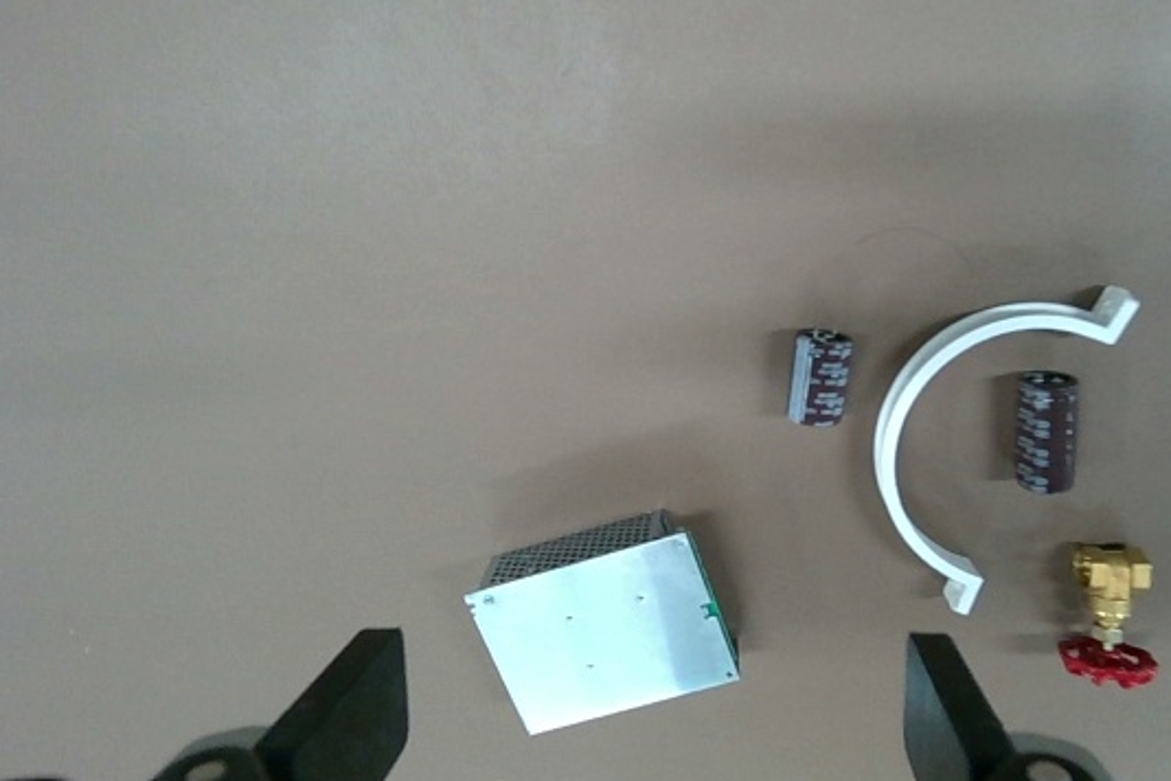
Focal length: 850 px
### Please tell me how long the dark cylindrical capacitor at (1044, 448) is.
6.5 cm

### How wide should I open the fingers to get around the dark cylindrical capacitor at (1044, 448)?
2.9 cm

